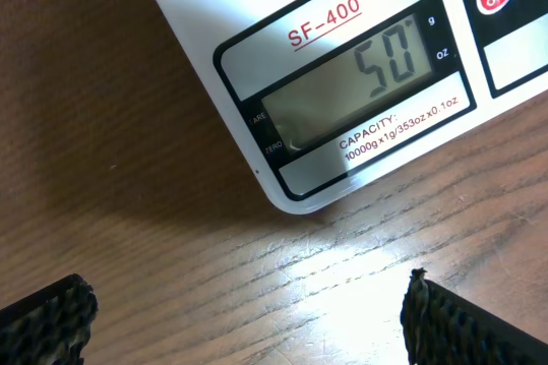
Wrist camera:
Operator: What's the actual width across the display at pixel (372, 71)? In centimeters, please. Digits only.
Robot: 1.9
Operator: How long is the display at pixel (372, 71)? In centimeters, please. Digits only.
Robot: 5.1
